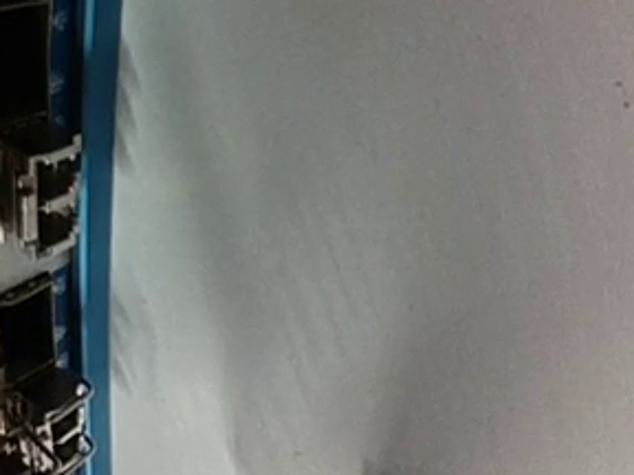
i need the depth for the spot at (498, 139)
(A) 40 mm (B) 122 mm (C) 23 mm (D) 70 mm
-> (D) 70 mm
How far away from the viewer does the spot at (443, 47) sit?
(A) 152 mm (B) 333 mm (C) 69 mm
-> (C) 69 mm
Estimate the camera's range to the spot at (276, 377).
(A) 98 mm (B) 169 mm
-> (A) 98 mm
Depth estimate for the spot at (45, 159), please.
(A) 134 mm (B) 80 mm
-> (B) 80 mm
